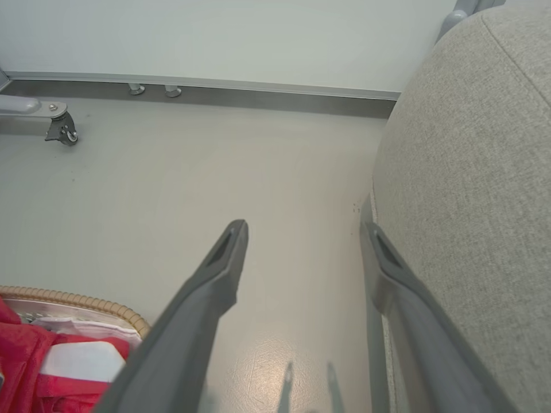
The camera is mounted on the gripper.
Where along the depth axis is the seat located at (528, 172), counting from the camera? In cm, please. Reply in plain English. Seen from the camera, the seat located at (528, 172) lies at a depth of 13.9 centimeters.
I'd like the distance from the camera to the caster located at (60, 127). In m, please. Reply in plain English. The depth of the caster located at (60, 127) is 0.577 meters.
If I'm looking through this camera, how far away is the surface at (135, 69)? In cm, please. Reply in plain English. Along the camera's viewing axis, the surface at (135, 69) is 60.9 centimeters out.
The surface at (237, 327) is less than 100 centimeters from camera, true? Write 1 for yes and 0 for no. 1
